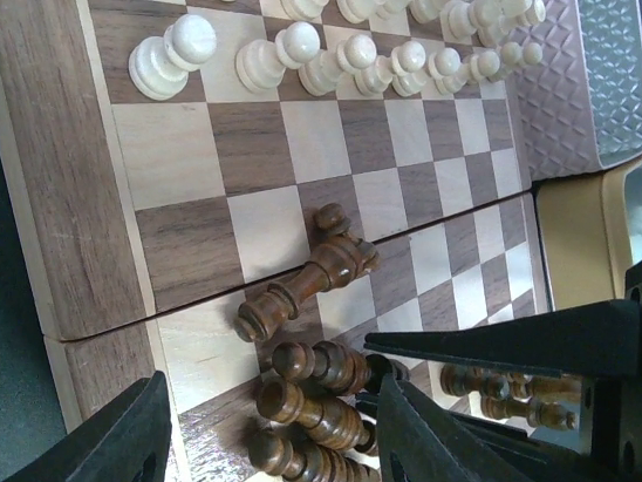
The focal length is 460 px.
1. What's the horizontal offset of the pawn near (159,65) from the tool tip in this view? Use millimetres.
31 left
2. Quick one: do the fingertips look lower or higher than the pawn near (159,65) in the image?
lower
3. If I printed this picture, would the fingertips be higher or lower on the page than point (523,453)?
higher
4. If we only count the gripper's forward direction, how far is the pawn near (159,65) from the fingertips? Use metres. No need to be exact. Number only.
0.06
